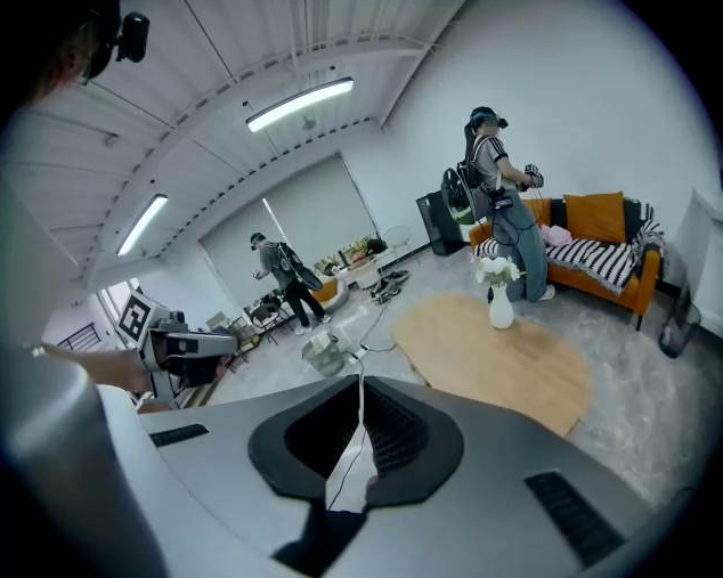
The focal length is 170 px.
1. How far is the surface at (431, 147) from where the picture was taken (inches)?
82.0 in
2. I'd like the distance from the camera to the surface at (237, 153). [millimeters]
1771 mm
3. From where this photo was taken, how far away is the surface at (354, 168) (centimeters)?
290.0 cm
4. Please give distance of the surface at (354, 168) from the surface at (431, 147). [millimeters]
1464 mm
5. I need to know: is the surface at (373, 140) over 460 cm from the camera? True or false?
False
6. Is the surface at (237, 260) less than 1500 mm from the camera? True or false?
False
